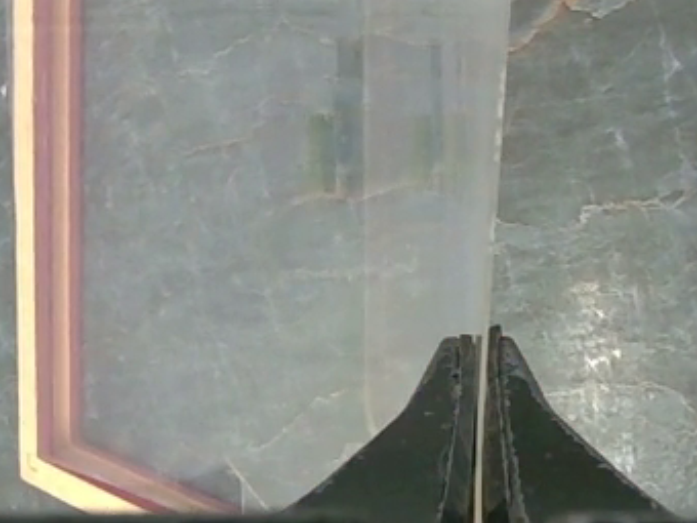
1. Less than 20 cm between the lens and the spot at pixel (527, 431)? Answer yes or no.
Yes
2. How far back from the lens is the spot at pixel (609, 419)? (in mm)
Approximately 271 mm
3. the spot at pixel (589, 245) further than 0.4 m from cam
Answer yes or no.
No
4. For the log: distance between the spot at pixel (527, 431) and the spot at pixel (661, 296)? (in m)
Approximately 0.176 m
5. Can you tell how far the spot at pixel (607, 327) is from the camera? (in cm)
Approximately 26.8 cm
